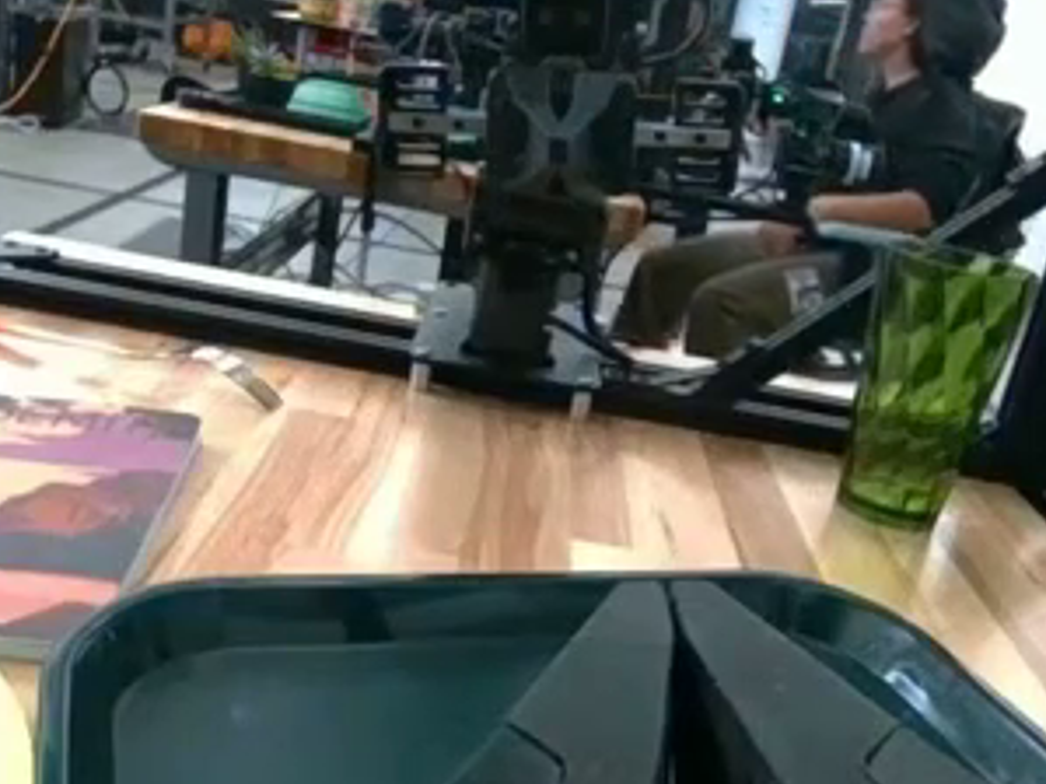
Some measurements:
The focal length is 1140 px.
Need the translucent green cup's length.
roughly 16.3 cm
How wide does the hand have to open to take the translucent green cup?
roughly 7.3 cm
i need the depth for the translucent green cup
roughly 64.9 cm
